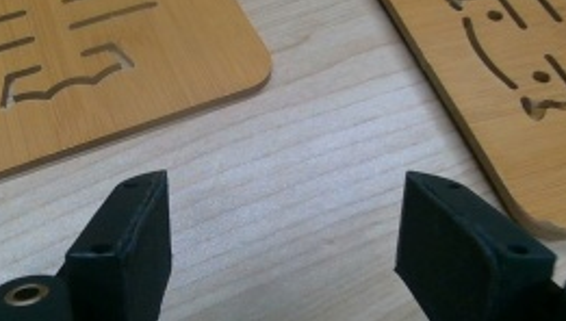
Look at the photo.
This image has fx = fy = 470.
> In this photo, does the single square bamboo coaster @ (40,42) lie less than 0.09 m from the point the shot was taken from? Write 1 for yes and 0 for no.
0
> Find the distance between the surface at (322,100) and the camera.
Approximately 16.8 cm.
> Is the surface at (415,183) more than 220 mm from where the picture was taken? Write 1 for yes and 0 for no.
0
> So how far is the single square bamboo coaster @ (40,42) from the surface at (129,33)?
Close to 3.2 cm.
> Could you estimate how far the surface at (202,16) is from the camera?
The surface at (202,16) sits about 18.2 cm away.
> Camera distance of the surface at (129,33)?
Roughly 17.3 cm.
